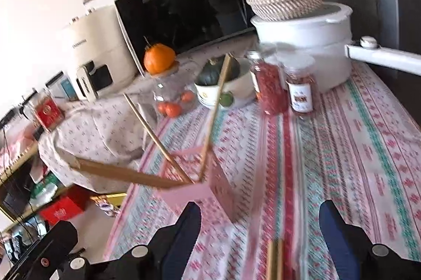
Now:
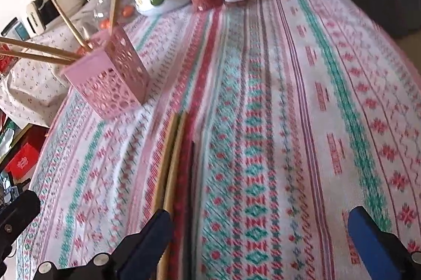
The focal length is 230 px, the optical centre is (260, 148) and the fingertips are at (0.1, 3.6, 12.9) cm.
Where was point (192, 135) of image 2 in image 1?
[290, 262]
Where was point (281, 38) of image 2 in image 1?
[352, 162]
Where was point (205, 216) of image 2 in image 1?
out of view
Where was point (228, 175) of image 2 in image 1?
out of view
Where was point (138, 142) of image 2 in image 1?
[237, 262]
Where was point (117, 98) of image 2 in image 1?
[211, 218]
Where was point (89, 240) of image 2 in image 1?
out of view
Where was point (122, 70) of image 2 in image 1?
[218, 195]
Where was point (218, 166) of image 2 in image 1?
out of view
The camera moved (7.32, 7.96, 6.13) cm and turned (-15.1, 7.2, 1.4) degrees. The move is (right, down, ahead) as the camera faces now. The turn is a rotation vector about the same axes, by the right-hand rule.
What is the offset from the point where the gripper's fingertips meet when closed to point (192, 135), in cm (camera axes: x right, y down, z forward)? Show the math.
Match in image 1: (290, 262)
Lens distortion: too large to triangulate
Depth by eye ≈ 22.0 cm
Right of the camera ≈ -6.8 cm
Down from the camera ≈ -1.4 cm
From the fingertips = (right, down, depth) - fingertips = (-6.8, -1.4, 22.0) - (0.1, 3.6, 12.9) = (-6.9, -5.0, 9.1) cm
If I closed now, would that point be between the fingertips? no
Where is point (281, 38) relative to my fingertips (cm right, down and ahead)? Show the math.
Match in image 1: (352, 162)
Lens distortion: too large to triangulate
Depth by eye ≈ 29.1 cm
Right of the camera ≈ 2.9 cm
Down from the camera ≈ -15.2 cm
From the fingertips = (right, down, depth) - fingertips = (2.9, -15.2, 29.1) - (0.1, 3.6, 12.9) = (2.8, -18.8, 16.2) cm
If I closed now, would that point be between the fingertips? no
